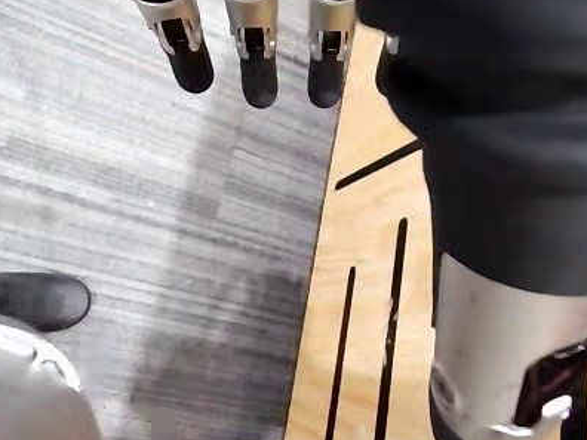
Prompt: From where this photo was taken, how far away is the surface at (x=436, y=417), in millimetres? Digits only.
Response: 91

Prompt: depth of the surface at (x=215, y=317)
(Unit: millimetres) Digits only.
Response: 626

Prompt: Does the surface at (x=568, y=310) lie farther from the camera than the surface at (x=264, y=403)? True or false?
Response: false

Prompt: distance from camera to the surface at (x=193, y=107), in millimetres? Digits only.
Response: 656

Prompt: is the surface at (x=483, y=305) more distant from the lens than the surface at (x=103, y=337)
True or false?
Response: false

